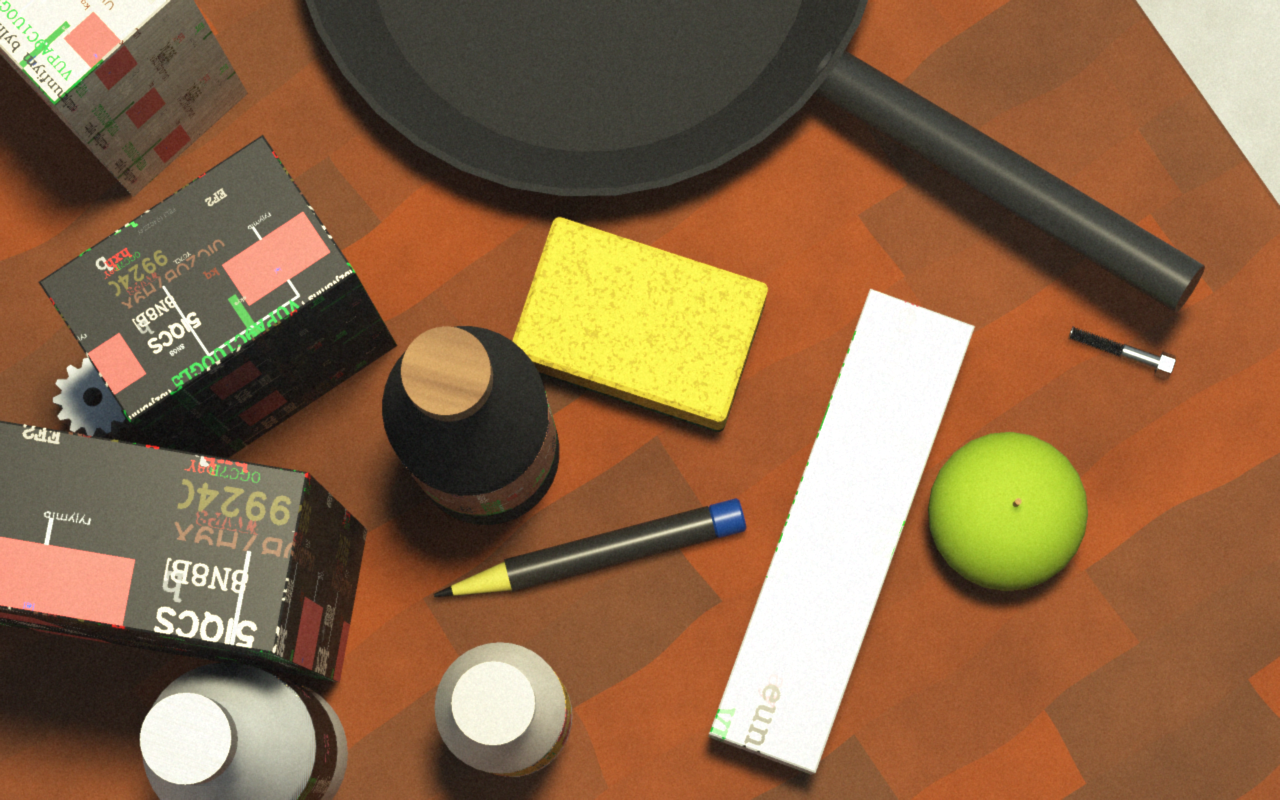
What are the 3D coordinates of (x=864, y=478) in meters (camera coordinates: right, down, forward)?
(0.088, 0.031, 1.244)

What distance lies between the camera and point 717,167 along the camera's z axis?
1.30m

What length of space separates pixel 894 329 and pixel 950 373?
28 mm

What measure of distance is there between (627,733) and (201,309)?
0.27 m

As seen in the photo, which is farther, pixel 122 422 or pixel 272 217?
pixel 122 422

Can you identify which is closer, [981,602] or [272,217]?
[272,217]

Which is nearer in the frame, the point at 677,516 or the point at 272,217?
the point at 272,217

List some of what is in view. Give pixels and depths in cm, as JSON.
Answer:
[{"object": "gear", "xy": [82, 406], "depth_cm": 127.1}, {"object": "marker", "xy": [606, 550], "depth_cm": 126.8}]

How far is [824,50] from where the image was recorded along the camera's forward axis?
1271mm

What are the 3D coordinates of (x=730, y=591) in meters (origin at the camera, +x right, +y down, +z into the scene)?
(0.037, 0.078, 1.279)

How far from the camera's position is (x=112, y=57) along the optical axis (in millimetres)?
1143

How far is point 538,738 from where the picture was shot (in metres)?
1.17

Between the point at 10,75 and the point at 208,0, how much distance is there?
0.09 metres

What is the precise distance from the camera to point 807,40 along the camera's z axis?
1.29 m

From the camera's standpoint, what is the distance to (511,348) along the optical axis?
1145 millimetres

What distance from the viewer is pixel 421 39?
130.7 cm

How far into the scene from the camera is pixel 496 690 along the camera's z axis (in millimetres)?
1140

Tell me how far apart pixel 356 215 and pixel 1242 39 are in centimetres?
83.4
